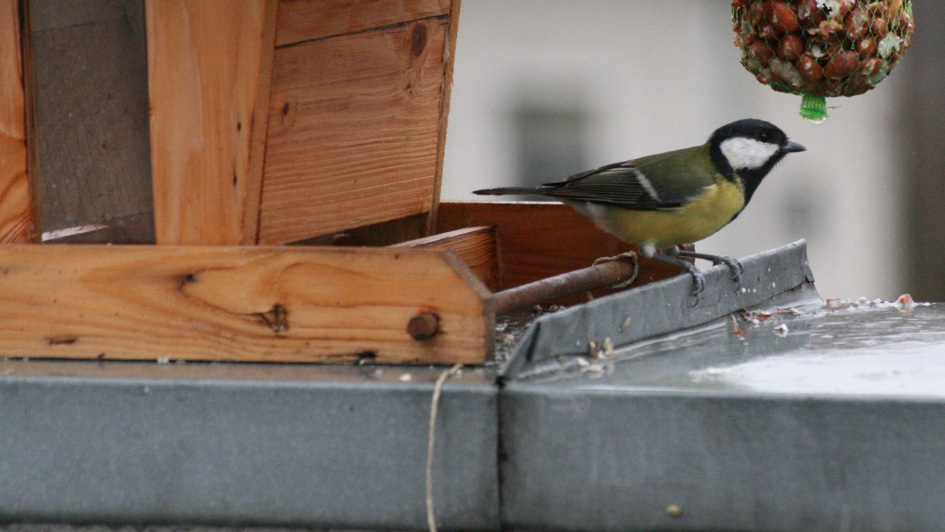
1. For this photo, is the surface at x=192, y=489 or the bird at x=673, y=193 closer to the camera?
The surface at x=192, y=489, by the look of it.
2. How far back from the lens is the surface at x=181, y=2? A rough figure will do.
The surface at x=181, y=2 sits about 58cm away.
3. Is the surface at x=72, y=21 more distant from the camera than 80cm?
no
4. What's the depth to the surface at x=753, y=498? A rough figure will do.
About 52cm from the camera.
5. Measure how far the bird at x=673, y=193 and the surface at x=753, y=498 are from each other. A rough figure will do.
The distance is about 23cm.
